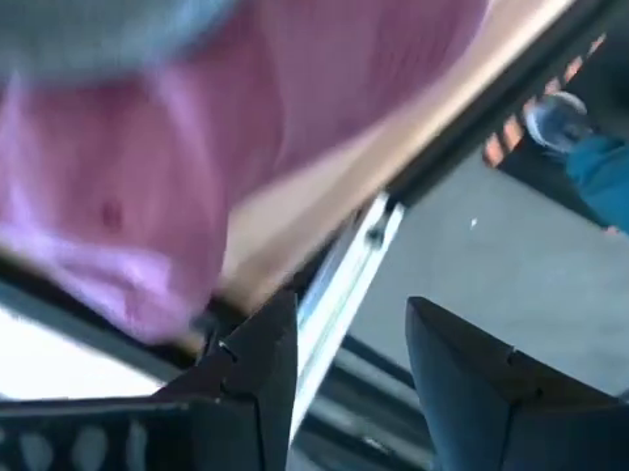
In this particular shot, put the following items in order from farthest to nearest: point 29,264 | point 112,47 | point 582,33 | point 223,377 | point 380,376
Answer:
point 380,376, point 29,264, point 582,33, point 112,47, point 223,377

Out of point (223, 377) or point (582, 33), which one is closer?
point (223, 377)

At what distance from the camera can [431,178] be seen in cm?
21.1

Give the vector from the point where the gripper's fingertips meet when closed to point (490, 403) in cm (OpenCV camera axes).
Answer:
(1.6, 0.6, -4.5)

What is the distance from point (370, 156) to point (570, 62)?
0.093 metres

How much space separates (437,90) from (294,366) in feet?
0.474

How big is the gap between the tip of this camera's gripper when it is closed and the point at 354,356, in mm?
183

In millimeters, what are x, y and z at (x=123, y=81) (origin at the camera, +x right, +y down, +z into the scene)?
(-57, -46, 126)

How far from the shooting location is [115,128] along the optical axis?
13.7cm

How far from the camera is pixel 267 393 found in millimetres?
66

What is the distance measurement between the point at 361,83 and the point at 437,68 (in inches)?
1.29

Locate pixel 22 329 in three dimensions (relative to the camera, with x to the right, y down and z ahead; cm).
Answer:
(-18.6, 6.0, 27.0)

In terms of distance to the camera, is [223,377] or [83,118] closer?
[223,377]

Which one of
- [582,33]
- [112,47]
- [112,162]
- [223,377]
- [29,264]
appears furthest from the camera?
[29,264]

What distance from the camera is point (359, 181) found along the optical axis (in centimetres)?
21.3

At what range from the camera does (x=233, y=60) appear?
134 mm

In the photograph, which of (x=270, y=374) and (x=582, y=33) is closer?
(x=270, y=374)

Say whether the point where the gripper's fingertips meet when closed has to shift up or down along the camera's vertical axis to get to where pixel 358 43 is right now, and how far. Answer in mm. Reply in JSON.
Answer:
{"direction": "up", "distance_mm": 84}

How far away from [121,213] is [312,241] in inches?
4.27

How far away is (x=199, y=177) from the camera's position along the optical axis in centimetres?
14.7

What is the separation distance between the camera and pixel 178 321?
19.4 centimetres

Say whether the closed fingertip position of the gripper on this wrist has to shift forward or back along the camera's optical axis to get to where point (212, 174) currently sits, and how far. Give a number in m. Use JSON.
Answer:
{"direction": "forward", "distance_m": 0.037}

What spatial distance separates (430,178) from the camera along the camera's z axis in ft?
0.694

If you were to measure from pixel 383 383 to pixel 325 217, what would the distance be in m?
0.141

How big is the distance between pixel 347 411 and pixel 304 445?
0.054 meters

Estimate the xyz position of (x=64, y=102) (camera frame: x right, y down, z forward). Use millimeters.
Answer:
(-76, -41, 130)

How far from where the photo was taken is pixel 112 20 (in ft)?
0.372
